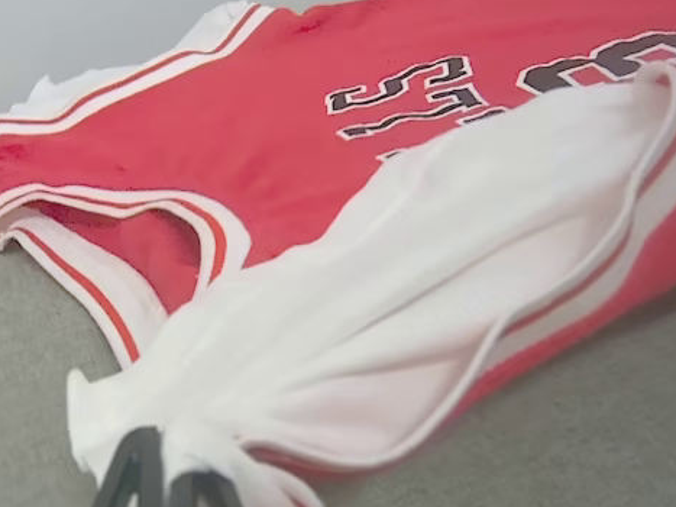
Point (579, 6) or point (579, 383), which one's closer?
point (579, 383)
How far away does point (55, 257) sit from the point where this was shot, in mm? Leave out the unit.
262
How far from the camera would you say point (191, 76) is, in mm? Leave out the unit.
357
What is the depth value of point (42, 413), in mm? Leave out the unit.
214
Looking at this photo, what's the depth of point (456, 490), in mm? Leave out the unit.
193
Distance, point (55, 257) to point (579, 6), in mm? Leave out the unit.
257
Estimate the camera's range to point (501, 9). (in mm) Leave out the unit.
364
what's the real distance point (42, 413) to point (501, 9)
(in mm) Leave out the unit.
278
